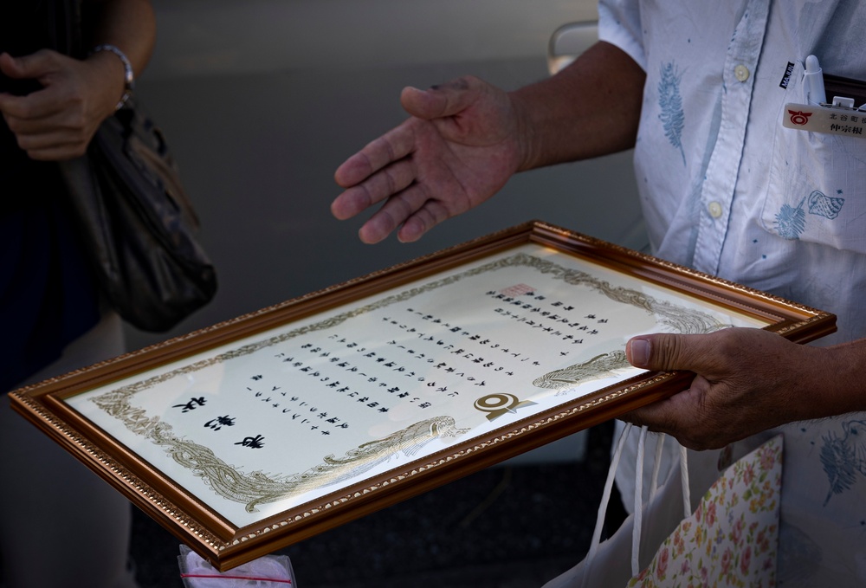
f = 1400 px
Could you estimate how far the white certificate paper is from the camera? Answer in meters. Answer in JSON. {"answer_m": 1.02}
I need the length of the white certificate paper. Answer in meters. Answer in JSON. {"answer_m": 0.48}
